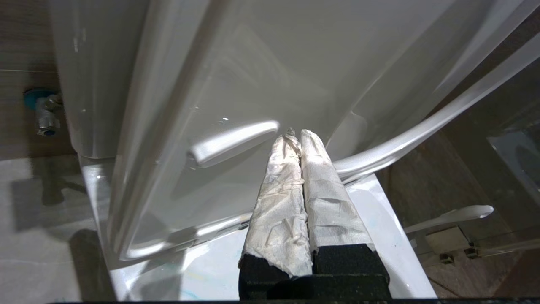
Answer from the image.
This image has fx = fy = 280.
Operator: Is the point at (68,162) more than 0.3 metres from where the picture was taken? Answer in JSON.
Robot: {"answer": true}
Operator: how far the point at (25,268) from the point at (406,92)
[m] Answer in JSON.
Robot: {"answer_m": 0.725}
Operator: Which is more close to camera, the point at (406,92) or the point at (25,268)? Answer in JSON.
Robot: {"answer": "point at (406,92)"}
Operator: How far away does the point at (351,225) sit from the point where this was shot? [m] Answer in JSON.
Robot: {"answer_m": 0.083}
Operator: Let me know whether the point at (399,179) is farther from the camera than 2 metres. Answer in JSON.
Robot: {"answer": false}
